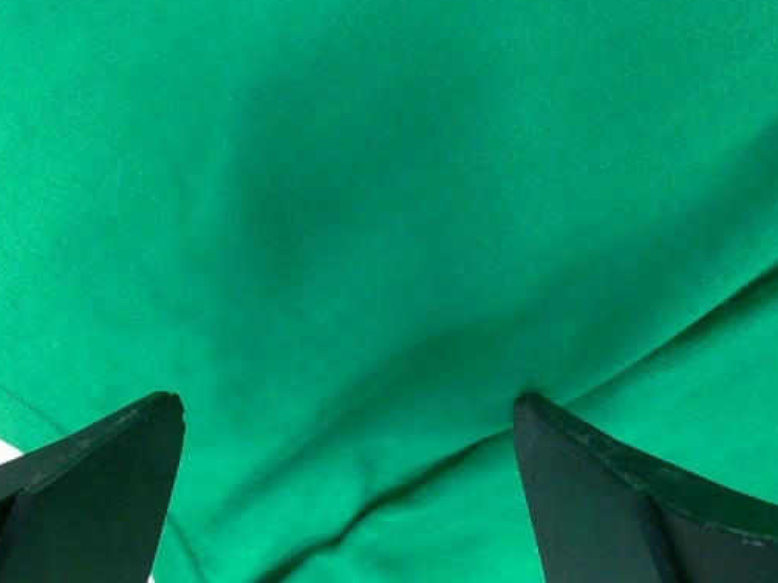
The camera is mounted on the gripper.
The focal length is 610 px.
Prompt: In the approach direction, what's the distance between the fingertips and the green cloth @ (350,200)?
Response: 3 centimeters

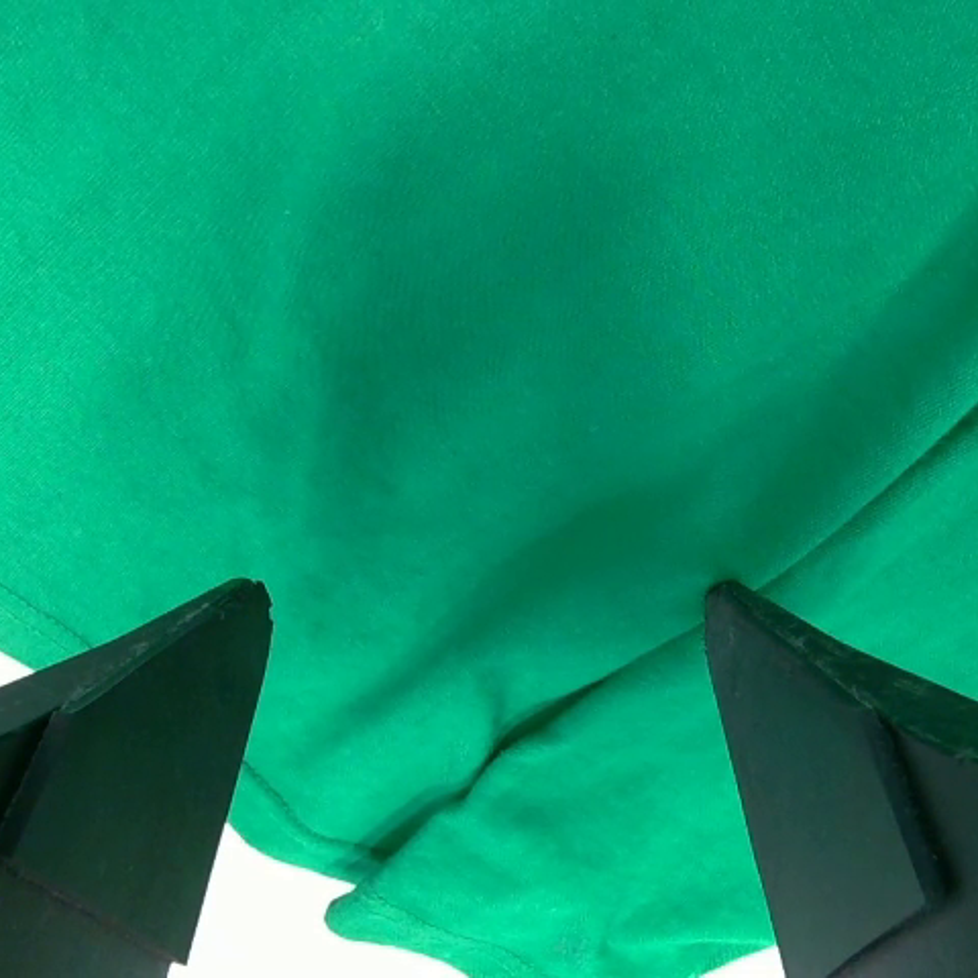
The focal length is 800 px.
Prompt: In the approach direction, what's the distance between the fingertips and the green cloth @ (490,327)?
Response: 3 centimeters

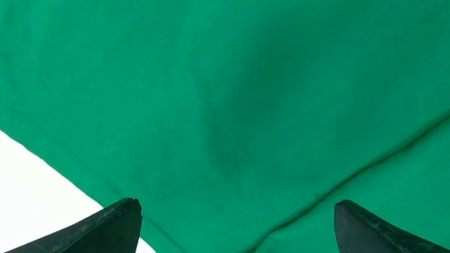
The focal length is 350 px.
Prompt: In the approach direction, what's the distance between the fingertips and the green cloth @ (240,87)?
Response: 8 centimeters

